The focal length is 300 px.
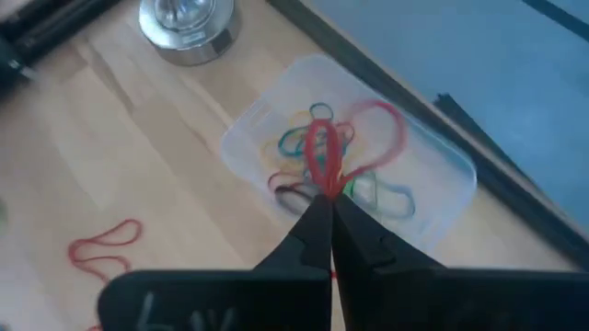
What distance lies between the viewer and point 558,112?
1.080 ft

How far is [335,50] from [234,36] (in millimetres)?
133

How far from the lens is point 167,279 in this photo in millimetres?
34

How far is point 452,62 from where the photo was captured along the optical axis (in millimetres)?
359

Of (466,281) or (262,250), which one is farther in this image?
(262,250)

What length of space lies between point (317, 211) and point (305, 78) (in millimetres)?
303

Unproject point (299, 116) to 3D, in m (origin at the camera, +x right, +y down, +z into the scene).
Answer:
(0.009, -0.057, 0.359)

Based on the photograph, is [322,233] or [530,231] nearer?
[322,233]

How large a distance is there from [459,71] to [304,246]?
369mm

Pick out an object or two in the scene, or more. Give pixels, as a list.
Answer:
- red rubber band (330, 151)

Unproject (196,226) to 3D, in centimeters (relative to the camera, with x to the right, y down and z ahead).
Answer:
(-10.6, 7.0, 33.2)

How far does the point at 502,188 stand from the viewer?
312 millimetres

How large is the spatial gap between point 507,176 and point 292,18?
0.319 m

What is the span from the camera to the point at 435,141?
1.100 ft

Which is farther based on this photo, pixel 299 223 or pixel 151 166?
pixel 151 166

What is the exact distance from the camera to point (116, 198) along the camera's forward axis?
1.143 feet

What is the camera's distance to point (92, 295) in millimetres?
320

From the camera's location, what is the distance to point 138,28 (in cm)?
41.6
